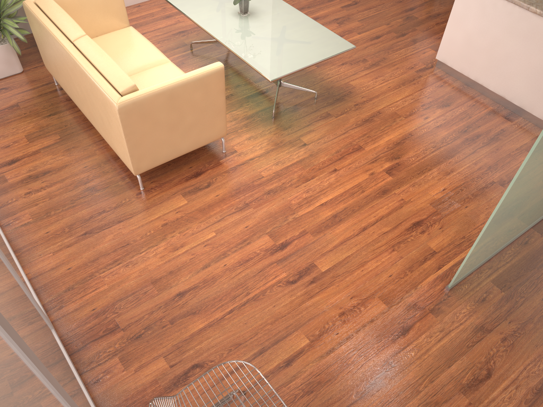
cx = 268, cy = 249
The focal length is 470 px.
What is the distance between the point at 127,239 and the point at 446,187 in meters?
2.56

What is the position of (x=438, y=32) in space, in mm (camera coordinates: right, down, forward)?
(1973, -2514, 5421)

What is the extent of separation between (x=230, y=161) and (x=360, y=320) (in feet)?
5.77

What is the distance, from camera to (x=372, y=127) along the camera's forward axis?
169 inches

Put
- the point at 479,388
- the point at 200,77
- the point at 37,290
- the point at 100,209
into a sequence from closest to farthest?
the point at 479,388
the point at 37,290
the point at 200,77
the point at 100,209

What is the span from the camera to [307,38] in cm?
414

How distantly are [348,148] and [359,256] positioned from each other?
3.89ft

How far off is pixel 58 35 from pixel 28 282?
6.36ft

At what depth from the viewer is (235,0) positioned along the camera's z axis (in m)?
4.25

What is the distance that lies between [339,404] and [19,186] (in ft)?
9.58

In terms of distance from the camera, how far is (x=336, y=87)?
15.3ft

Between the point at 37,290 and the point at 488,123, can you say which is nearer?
the point at 37,290

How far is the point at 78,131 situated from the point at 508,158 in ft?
12.4

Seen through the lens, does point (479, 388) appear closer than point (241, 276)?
Yes

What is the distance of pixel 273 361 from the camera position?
9.35ft

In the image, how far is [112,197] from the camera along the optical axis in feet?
12.0

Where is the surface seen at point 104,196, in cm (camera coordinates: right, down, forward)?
(-128, -41, 365)

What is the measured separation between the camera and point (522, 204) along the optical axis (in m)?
2.87

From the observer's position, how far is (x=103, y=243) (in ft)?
11.1

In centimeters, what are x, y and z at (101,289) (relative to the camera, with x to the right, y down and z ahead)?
(-111, 27, 313)

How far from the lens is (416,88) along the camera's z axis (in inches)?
185

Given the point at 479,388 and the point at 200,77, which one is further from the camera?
the point at 200,77

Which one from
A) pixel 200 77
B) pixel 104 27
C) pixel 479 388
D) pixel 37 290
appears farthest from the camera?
pixel 104 27
